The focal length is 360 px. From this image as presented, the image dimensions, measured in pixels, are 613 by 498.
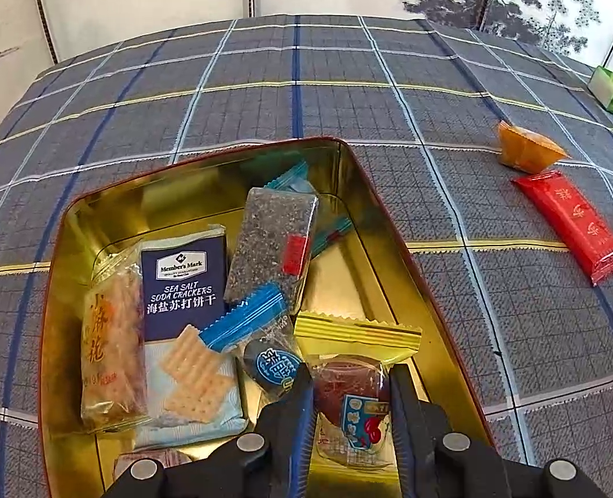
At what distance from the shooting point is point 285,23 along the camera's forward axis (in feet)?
1.580

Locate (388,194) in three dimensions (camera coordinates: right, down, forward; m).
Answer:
(0.057, -0.039, 0.244)

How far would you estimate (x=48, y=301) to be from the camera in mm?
141

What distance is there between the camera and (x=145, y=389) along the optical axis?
0.138 metres

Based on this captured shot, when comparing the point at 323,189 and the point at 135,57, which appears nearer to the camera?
the point at 323,189

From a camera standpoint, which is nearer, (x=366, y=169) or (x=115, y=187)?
(x=115, y=187)

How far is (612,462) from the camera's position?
121 millimetres

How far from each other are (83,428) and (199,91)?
0.327 metres

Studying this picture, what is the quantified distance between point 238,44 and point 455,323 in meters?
0.445

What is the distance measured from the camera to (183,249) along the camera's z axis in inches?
7.63

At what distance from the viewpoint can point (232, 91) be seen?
1.109 feet

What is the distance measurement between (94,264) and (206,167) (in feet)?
0.311

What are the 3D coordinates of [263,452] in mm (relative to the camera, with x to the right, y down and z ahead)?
(-11, 44, 69)

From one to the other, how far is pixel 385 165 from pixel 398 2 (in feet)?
1.926

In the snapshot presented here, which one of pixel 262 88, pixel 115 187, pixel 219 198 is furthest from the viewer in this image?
pixel 262 88

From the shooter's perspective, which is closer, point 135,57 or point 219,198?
point 219,198

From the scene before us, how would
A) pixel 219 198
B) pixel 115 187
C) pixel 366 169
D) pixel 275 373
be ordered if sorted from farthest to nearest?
pixel 366 169
pixel 219 198
pixel 115 187
pixel 275 373

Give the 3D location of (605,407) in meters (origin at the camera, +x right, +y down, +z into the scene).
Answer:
(0.180, 0.094, 0.143)

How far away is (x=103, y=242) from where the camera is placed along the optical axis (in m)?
0.206

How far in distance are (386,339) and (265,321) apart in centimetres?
6.0

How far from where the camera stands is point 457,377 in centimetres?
12.2

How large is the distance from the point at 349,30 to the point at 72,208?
0.460m

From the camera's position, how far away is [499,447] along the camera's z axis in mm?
140
